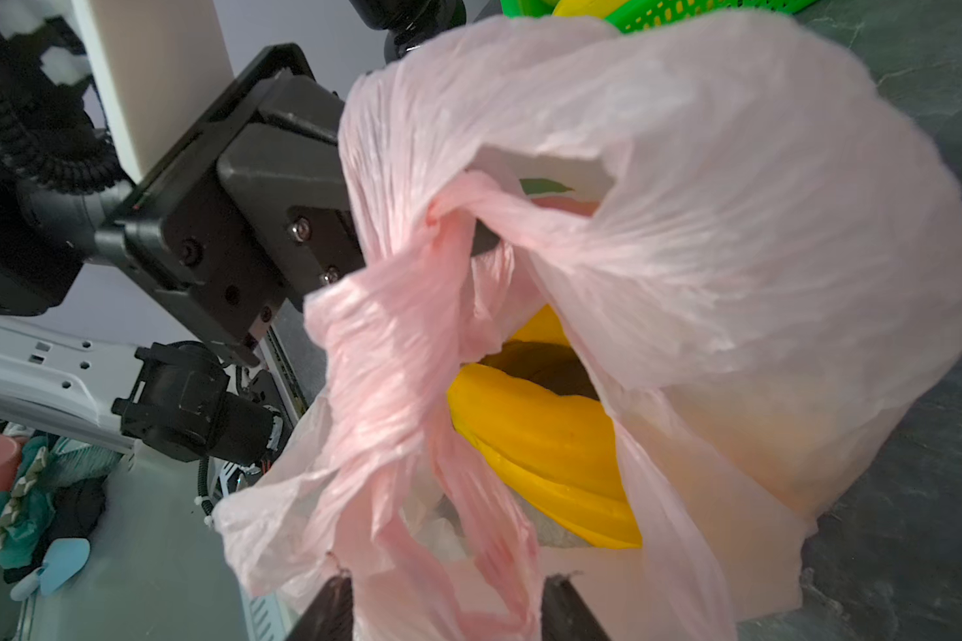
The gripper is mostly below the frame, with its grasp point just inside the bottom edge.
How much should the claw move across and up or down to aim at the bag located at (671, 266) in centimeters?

3 cm right; 7 cm up

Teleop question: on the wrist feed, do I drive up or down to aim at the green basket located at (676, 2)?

Up

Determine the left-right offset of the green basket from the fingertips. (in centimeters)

15 cm right

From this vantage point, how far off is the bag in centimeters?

About 6 cm

